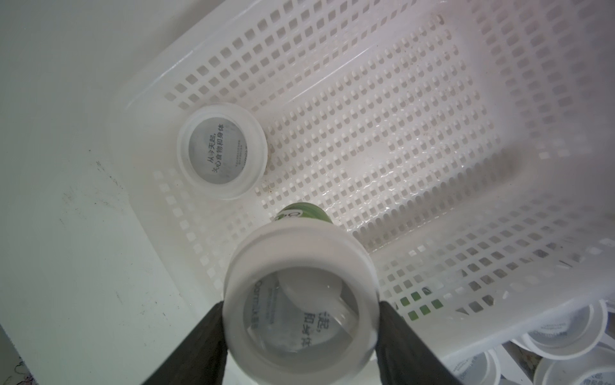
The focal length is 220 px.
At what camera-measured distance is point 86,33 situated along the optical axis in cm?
25.1

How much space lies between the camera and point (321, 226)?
0.283 feet

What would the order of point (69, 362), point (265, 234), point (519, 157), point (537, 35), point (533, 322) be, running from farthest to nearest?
point (69, 362) → point (519, 157) → point (537, 35) → point (533, 322) → point (265, 234)

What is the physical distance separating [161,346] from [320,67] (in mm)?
379

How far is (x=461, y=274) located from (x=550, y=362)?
0.098 metres

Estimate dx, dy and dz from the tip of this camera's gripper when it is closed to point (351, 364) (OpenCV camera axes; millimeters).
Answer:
(19, 13, -12)

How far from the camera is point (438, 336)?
15.3 cm

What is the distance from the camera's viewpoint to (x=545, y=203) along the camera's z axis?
19.3cm

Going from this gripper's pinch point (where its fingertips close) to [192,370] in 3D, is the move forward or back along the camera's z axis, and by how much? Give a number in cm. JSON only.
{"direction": "back", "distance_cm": 3.2}

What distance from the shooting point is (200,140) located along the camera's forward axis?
0.166m

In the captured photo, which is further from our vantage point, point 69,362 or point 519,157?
point 69,362

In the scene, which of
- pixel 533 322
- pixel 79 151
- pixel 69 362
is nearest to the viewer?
pixel 533 322

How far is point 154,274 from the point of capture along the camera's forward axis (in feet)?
0.901

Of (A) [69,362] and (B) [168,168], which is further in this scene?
(A) [69,362]

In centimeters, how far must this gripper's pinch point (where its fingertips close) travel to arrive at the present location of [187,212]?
12.3

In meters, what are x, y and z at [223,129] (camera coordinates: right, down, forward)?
(-0.061, -0.043, 0.165)

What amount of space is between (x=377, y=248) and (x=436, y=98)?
0.161 m

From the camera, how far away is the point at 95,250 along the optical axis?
279mm

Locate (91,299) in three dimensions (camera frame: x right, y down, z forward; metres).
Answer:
(-0.283, 0.137, 0.287)

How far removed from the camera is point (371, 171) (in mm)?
238

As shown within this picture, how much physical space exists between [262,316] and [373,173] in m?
0.188

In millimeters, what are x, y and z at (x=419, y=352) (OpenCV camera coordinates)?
(35, 46, 65)

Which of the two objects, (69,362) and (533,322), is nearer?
(533,322)

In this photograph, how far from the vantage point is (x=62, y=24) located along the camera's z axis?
252mm

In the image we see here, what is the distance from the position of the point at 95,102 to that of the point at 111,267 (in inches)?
7.64

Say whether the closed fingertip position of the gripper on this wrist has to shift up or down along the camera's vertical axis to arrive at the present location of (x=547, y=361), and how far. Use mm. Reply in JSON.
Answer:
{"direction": "down", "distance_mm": 86}

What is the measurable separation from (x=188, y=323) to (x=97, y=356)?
5.81 inches
